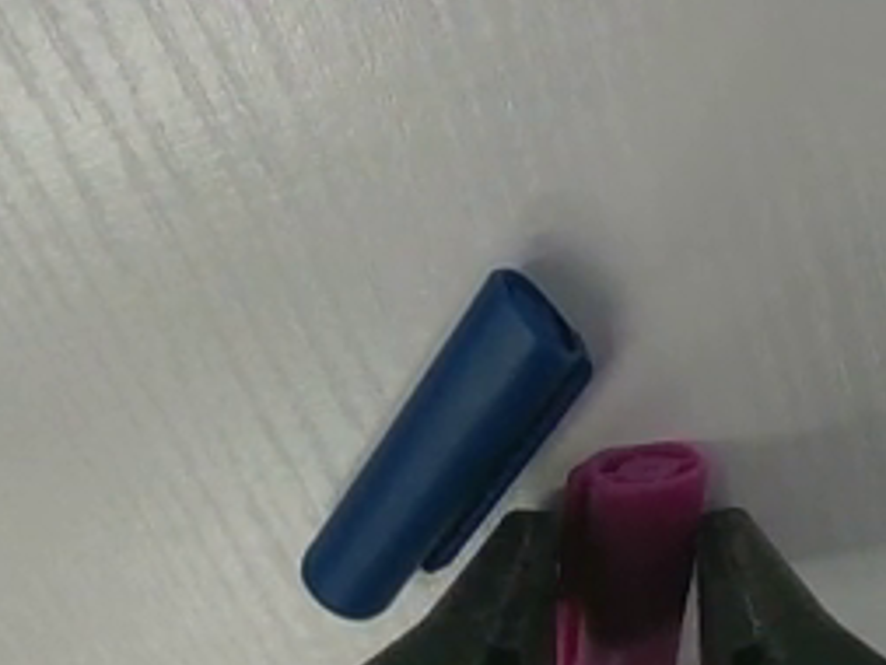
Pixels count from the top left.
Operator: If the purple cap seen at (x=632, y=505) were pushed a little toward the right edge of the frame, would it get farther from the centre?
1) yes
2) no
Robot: 1
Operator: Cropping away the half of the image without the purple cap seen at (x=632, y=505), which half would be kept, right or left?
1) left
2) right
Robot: 2
